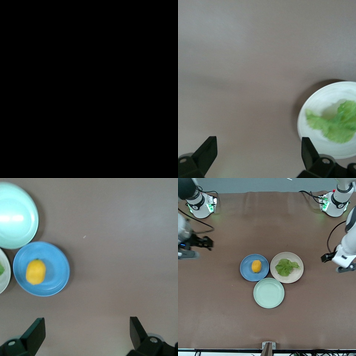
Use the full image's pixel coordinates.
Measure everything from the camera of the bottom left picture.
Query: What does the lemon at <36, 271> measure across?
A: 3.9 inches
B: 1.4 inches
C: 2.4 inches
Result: C
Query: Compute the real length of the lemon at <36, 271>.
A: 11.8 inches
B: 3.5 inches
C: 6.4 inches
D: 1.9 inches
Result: B
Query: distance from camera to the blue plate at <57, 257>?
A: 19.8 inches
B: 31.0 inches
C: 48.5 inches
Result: A
